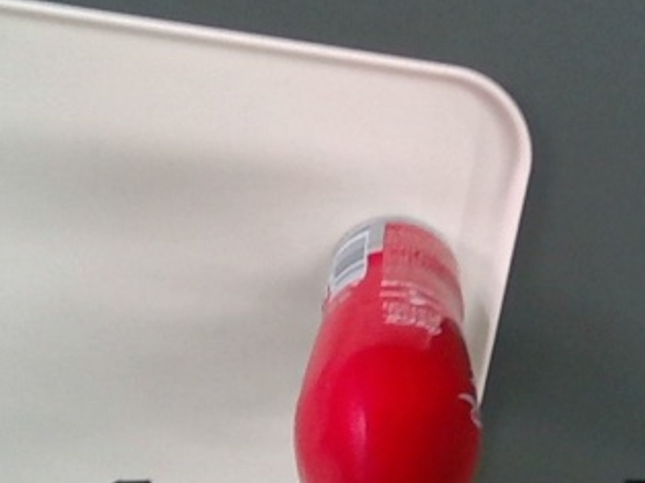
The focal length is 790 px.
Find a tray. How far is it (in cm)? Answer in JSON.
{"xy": [11, 142], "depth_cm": 28.9}
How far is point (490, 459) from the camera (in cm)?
34.7
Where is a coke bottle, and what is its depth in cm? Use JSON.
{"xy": [385, 418], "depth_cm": 19.2}
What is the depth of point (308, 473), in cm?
19.5
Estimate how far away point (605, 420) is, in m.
0.344
